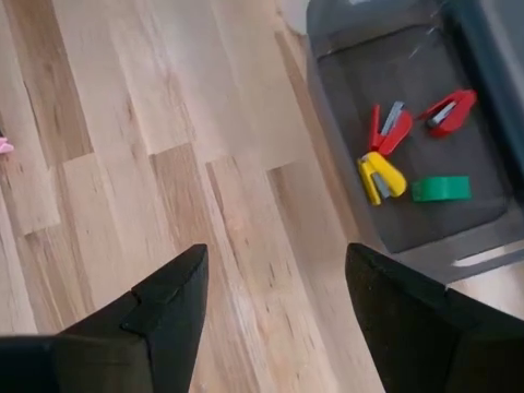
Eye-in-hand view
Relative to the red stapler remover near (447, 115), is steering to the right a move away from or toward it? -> toward
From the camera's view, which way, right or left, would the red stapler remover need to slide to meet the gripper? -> left
